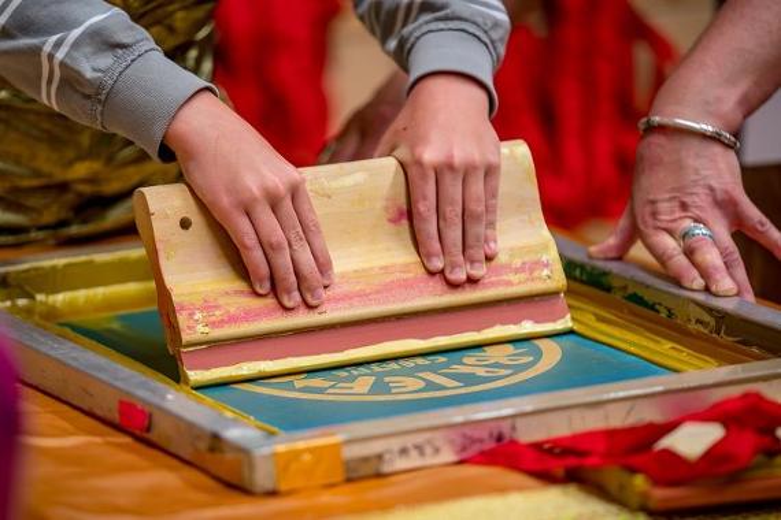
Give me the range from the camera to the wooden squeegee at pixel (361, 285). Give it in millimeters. 1479 millimeters.
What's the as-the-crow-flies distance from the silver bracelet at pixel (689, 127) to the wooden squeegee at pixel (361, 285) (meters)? They're about 0.301 meters apart.
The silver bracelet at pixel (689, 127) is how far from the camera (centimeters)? Its depth is about 162.1 centimeters.
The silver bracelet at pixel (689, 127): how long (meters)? That's around 0.074 meters.
